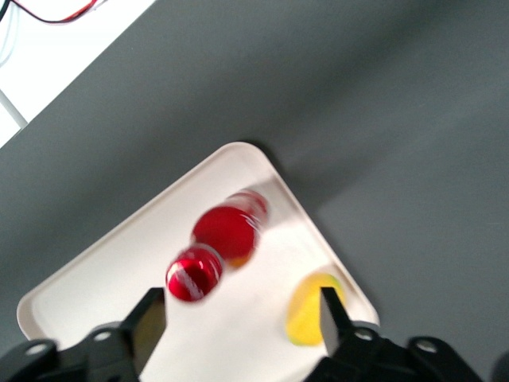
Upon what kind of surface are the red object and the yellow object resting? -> A pale tray
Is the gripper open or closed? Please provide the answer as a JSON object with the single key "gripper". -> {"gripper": "open"}
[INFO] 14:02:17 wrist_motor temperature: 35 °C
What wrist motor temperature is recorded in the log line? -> The recorded wrist motor temperature is 35 °C.
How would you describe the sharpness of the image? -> Somewhat soft and blurry
From this vantage point, how far off is the tray located at (95, 274)? Measure in cm. Use a full sentence. -> Seen from the camera, the tray located at (95, 274) lies at a depth of 35.8 cm.
For alignment with the tray located at (95, 274), is a rightward move of the end effector required? -> no
